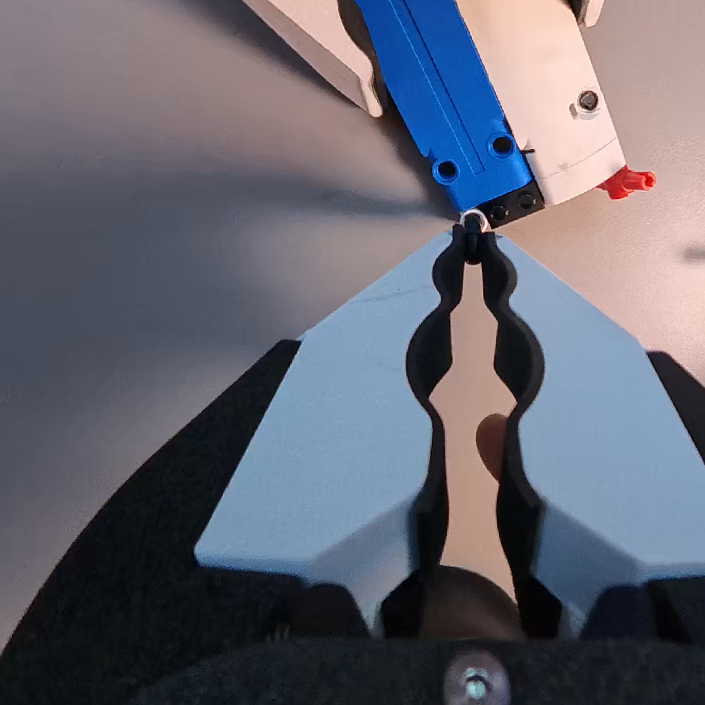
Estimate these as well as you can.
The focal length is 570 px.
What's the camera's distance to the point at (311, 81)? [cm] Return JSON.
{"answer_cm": 14.6}
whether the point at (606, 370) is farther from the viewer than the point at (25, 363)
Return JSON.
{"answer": false}
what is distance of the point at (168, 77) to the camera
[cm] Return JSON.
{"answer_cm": 14.7}
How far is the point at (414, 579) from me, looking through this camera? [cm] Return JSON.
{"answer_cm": 19.6}
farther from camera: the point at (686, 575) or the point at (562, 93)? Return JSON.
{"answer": "point at (562, 93)"}
